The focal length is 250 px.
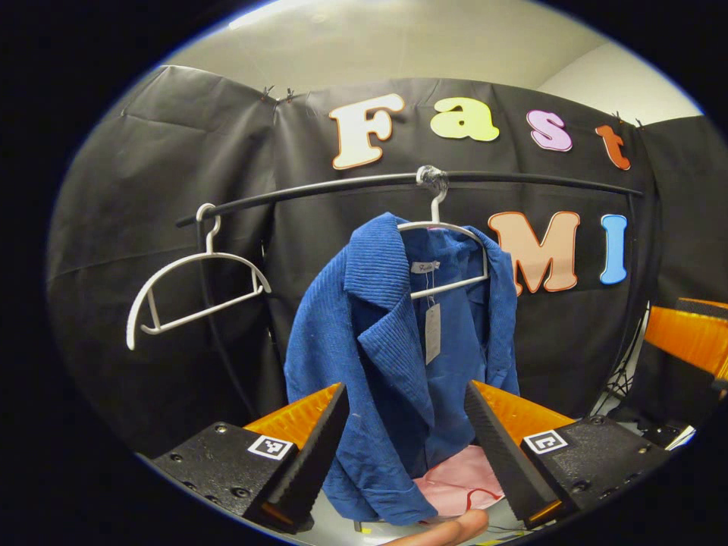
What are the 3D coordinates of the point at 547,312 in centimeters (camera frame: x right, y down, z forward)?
(56.4, 14.2, 58.9)

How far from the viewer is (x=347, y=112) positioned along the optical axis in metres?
0.678

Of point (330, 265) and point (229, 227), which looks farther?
point (229, 227)

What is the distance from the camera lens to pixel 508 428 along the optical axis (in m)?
0.070

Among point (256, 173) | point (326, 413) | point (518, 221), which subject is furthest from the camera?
point (256, 173)

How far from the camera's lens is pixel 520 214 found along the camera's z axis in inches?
23.12

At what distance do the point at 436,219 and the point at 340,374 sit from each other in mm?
240

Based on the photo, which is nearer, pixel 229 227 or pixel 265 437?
pixel 265 437

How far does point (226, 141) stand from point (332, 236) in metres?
0.521

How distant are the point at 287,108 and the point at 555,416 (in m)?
1.153

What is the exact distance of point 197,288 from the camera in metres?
0.516

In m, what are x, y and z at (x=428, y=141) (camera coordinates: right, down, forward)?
(0.180, -0.464, 0.629)

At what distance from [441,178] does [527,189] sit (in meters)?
0.507

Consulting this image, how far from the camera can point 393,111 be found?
641 millimetres

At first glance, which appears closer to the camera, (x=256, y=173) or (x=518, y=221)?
(x=518, y=221)

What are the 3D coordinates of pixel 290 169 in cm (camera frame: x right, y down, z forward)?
(-26.8, -40.1, 74.5)

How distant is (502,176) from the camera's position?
0.279 meters

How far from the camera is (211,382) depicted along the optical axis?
503mm

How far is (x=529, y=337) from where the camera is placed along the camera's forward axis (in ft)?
1.989

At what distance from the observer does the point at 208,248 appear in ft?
1.095

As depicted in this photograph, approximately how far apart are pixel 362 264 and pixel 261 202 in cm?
20.8

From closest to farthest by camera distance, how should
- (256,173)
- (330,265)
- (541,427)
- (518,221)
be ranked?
(541,427), (330,265), (518,221), (256,173)

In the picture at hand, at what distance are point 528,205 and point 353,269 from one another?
662mm
